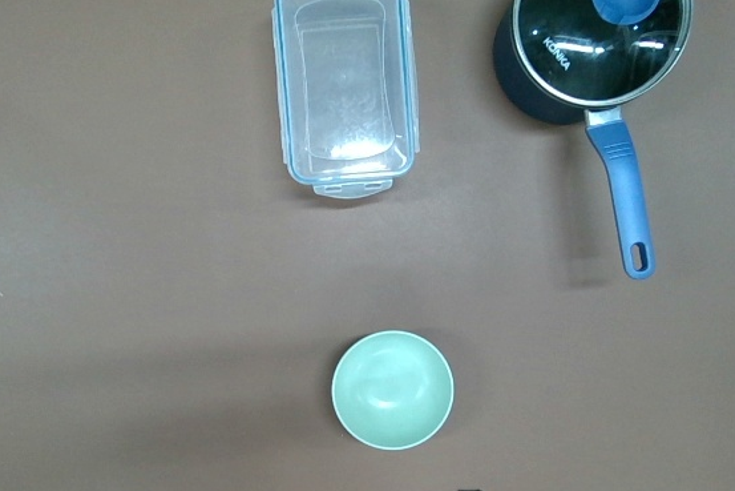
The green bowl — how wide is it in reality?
roughly 13.6 cm
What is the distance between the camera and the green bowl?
Depth: 60.9 cm.
